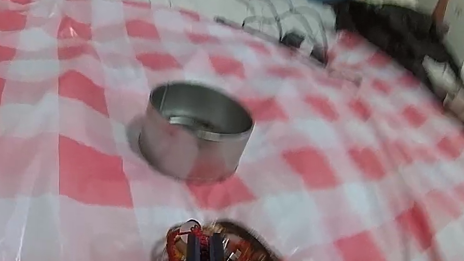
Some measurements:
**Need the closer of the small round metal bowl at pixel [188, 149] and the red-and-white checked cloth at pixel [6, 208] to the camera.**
It's the red-and-white checked cloth.

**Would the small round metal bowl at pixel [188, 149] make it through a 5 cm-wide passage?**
No.

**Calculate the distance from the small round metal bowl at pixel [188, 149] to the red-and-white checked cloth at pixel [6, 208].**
14.6 cm or so.

